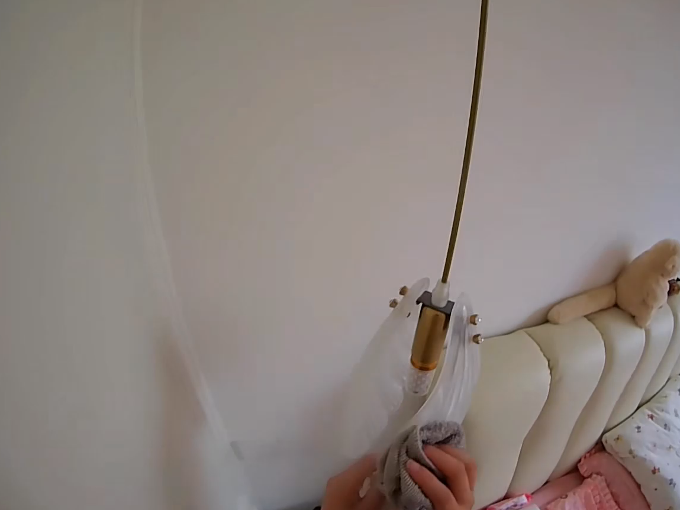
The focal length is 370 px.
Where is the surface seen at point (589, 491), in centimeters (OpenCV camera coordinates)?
(69.2, 65.5, 67.7)

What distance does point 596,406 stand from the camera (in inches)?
26.90

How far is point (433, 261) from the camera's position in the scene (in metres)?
0.616

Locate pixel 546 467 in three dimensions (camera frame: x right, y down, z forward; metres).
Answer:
(0.541, 0.558, 0.731)

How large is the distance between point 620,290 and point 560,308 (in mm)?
181

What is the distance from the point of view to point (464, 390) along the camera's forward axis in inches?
12.10

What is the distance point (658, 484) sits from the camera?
55.2 cm

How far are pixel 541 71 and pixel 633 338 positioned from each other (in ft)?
2.107

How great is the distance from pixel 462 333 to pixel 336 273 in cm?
31.8

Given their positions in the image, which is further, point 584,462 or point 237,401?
point 584,462

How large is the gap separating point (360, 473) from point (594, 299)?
69.6cm

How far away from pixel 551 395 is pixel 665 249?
0.430 metres

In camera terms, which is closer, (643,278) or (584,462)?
(643,278)

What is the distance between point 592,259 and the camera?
67.7cm

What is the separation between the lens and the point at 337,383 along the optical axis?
68.0 cm

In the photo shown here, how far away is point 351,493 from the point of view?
0.946 feet

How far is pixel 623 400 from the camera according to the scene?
0.724 metres

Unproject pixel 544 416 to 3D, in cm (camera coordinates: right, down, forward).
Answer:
(43.7, 34.4, 63.7)

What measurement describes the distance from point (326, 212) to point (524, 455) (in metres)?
0.705

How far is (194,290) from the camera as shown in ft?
1.754
